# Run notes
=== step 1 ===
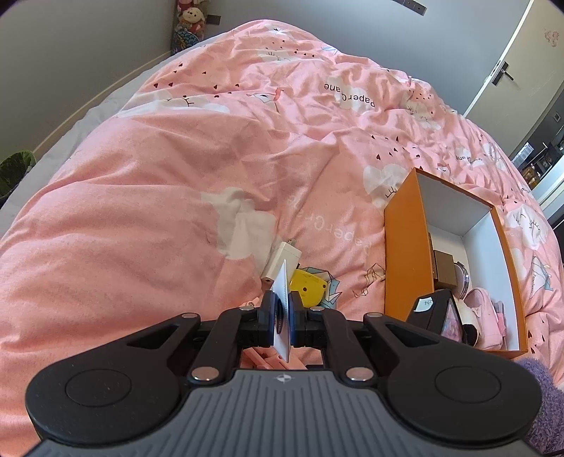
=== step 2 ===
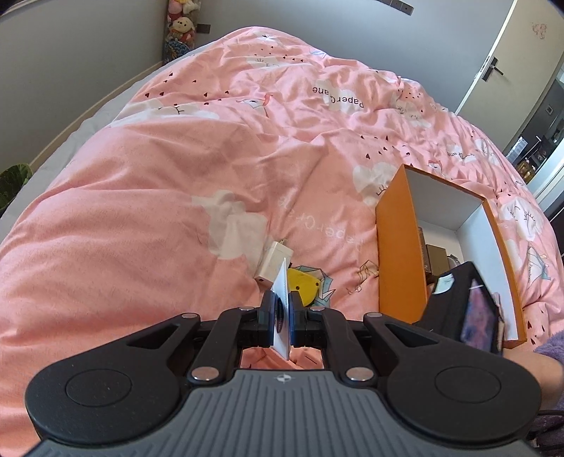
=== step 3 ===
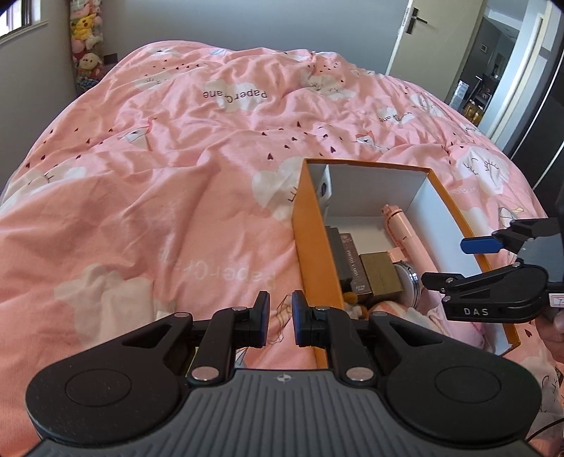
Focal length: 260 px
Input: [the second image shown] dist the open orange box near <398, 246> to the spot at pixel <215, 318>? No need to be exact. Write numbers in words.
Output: Twenty-seven centimetres.
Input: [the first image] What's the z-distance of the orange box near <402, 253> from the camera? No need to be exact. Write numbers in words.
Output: Thirty-seven centimetres.
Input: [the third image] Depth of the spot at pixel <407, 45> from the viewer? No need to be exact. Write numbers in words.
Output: One hundred fifty-eight centimetres.
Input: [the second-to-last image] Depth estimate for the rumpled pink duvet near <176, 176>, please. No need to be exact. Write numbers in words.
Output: Thirty-one centimetres.
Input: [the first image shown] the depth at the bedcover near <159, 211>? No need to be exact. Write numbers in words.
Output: Twenty-two centimetres.
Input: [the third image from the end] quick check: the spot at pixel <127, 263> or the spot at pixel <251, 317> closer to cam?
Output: The spot at pixel <251, 317>.
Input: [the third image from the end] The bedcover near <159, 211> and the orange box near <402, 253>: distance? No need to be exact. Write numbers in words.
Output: Thirty-three centimetres.
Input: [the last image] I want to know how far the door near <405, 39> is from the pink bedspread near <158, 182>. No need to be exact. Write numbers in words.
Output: Two hundred twenty-eight centimetres.
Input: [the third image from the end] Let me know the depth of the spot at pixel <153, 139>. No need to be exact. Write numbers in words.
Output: Twenty-seven centimetres.
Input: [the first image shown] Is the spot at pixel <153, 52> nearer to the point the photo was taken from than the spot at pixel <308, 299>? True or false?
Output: False.
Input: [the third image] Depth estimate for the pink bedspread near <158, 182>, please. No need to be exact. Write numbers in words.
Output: Thirty-three centimetres.
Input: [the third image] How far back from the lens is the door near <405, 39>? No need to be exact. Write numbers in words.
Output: One hundred fifty-three centimetres.
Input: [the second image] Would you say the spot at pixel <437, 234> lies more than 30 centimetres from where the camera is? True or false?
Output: True.
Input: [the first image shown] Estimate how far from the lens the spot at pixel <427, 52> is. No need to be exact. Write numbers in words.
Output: One hundred forty-eight centimetres.
